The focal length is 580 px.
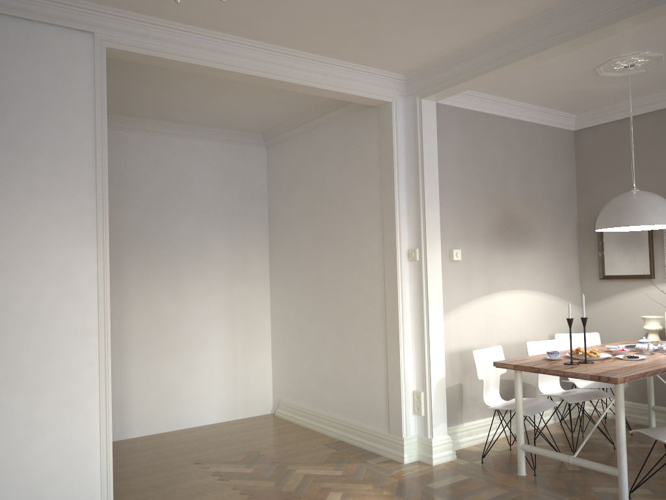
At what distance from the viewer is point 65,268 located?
2939 millimetres

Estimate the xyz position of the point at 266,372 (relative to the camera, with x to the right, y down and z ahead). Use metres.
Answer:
(-0.66, 1.13, 5.76)

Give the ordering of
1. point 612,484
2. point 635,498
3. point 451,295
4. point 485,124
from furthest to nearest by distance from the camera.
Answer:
point 485,124 → point 451,295 → point 612,484 → point 635,498

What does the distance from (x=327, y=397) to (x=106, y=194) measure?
270 cm

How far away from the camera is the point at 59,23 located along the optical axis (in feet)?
9.69

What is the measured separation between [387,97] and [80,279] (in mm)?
2461

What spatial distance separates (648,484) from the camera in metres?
3.57

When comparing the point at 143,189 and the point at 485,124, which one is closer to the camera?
the point at 485,124

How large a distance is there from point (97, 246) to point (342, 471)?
222 cm

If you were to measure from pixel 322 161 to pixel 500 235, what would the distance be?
64.5 inches

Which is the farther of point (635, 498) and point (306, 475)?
point (306, 475)

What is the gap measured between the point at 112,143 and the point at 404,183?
2.60 metres

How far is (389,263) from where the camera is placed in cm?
426

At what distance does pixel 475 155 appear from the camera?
4.71 metres

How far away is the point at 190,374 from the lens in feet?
17.4

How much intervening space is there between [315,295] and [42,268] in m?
2.60

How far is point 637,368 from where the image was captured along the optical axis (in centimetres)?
343

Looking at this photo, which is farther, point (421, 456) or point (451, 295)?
point (451, 295)

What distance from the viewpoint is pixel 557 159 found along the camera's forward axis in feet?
17.5

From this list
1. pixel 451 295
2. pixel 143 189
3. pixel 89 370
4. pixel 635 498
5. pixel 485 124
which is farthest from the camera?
pixel 143 189

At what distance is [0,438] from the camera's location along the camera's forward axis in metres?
2.75

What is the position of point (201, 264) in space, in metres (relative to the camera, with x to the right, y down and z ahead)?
(-1.24, 0.05, 5.42)

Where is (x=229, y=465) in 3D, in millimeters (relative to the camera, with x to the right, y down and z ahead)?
(-748, 1493, 4183)
